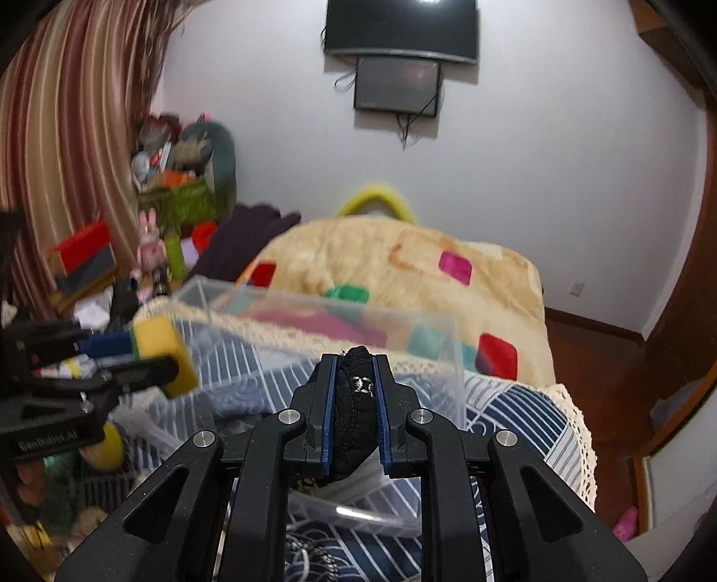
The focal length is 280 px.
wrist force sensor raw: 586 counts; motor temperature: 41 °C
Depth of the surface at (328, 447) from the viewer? 6.9 cm.
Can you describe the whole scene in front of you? You are in a room with pale walls, a striped curtain on the left and a dark screen mounted high on the wall. Your dark gripper is holding a black item over a clear plastic container on a table with a patterned cloth. Another gripper on the left is close to a yellow block-like item, and assorted belongings are piled behind it.
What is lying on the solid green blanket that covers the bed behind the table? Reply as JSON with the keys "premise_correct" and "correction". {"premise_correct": false, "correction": "The blanket is not solid green; it is cream or beige with coloured patches."}
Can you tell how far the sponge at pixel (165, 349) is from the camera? 13.0 cm.
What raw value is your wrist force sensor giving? 586 counts
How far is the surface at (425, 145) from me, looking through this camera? 115.6 cm.
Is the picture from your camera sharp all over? No, the image looks soft and somewhat blurry, especially in the background.
